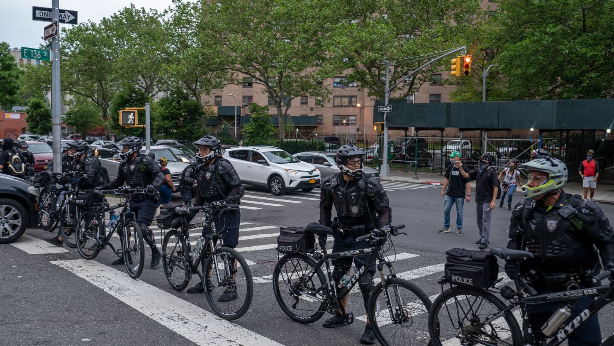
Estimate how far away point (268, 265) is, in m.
8.648
